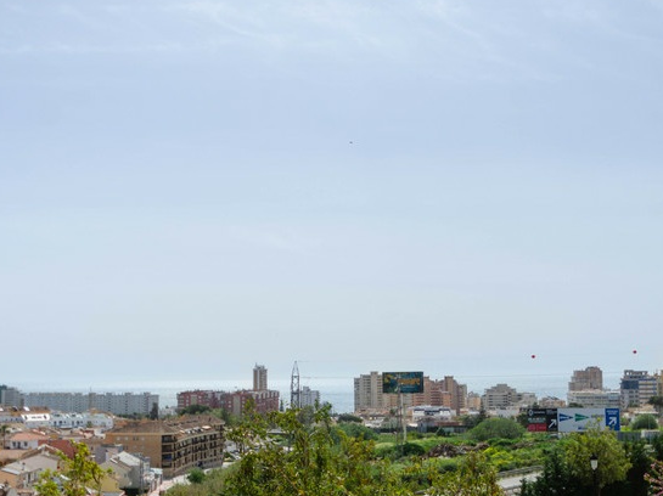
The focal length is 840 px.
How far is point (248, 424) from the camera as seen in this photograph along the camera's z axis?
10.2m

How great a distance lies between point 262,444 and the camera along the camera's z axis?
1023cm

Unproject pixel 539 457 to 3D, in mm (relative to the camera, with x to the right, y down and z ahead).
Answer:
(16923, 17101, 68169)

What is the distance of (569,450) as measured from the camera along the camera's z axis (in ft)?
96.3

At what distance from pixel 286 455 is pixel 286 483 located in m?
0.87

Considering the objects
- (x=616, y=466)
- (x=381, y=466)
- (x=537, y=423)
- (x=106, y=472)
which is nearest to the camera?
(x=106, y=472)

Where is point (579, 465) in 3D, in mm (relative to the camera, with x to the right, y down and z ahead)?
(8565, 7507, 28902)

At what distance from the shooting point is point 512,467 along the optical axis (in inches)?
2518

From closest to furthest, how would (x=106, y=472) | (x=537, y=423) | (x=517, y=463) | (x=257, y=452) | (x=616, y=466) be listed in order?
(x=106, y=472)
(x=257, y=452)
(x=616, y=466)
(x=517, y=463)
(x=537, y=423)

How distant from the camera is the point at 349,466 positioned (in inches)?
435

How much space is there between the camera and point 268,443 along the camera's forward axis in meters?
10.2

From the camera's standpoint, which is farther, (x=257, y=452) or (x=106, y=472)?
(x=257, y=452)

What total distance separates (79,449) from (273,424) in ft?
9.80

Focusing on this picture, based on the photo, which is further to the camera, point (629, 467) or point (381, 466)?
point (629, 467)

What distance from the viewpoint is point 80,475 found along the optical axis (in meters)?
7.90

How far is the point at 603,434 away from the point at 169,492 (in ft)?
102

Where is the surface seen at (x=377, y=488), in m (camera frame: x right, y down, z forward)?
(0.58, 3.03, 10.57)

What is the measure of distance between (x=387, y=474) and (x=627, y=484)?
23.4m

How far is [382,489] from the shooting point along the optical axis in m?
10.5

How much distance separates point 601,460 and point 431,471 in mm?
18939

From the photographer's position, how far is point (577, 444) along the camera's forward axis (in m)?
29.4

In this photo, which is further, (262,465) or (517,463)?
(517,463)

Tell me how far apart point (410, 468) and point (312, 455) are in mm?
2231
